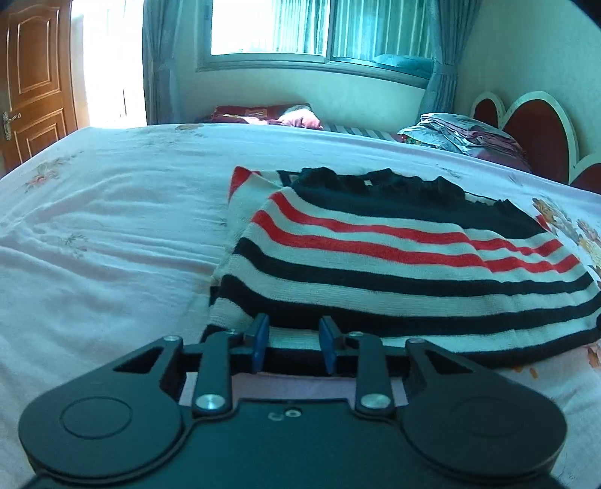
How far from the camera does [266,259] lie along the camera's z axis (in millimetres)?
205

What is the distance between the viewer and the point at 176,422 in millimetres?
50

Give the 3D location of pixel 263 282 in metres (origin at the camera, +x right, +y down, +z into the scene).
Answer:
(-0.021, 0.018, 0.188)

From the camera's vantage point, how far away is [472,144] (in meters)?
0.951

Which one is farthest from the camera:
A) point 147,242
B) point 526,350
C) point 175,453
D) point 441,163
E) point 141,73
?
point 141,73

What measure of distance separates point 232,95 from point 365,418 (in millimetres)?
1981

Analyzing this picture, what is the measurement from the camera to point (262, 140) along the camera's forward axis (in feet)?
1.526

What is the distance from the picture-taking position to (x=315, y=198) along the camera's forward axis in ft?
0.944

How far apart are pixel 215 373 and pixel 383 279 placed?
15.8 centimetres

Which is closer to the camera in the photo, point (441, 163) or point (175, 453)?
point (175, 453)

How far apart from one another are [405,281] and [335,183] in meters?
0.170

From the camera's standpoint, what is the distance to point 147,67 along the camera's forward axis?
138.1 cm

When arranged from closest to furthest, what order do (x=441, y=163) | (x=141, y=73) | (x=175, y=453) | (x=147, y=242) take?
(x=175, y=453) < (x=147, y=242) < (x=441, y=163) < (x=141, y=73)

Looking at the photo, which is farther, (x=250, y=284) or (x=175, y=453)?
(x=250, y=284)

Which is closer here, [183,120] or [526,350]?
[526,350]

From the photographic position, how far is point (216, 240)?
0.805 ft

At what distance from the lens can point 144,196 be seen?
29.8 centimetres

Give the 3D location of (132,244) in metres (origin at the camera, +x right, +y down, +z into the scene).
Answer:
(-0.152, -0.010, 0.231)

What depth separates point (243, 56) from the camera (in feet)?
4.973

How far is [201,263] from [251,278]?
5.8cm

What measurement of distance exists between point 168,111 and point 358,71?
1.304 meters

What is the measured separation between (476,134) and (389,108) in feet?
3.071

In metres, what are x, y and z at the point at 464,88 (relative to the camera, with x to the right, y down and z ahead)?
(1.251, -1.224, 1.500)
